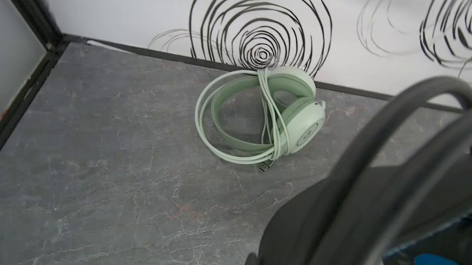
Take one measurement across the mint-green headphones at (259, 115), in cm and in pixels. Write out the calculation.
Actual size ≈ 22.2 cm
Opposite edges: (195, 120), (324, 111)
Apparent size = √((324 - 195)² + (120 - 111)²) = 129 px
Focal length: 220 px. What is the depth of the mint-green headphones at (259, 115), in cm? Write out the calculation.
Depth = focal length · actual size / apparent size = 220 · 22.2 / 129 = 37.9 cm
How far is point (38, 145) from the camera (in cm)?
32.9
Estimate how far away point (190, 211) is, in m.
0.337
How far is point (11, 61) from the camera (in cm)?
38.5
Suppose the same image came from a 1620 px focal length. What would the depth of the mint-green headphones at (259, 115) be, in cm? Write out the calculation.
Depth = focal length · actual size / apparent size = 1620 · 22.2 / 129 = 278.8 cm
